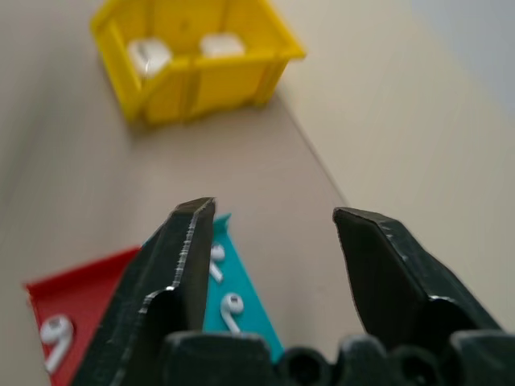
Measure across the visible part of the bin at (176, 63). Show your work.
Physical span ~ 17.2 cm
Edge pixels: (104, 63), (286, 63)
Span in the image = 286 - 104 = 182 px
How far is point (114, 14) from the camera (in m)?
0.283
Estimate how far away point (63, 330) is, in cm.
20.0
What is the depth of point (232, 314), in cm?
23.5
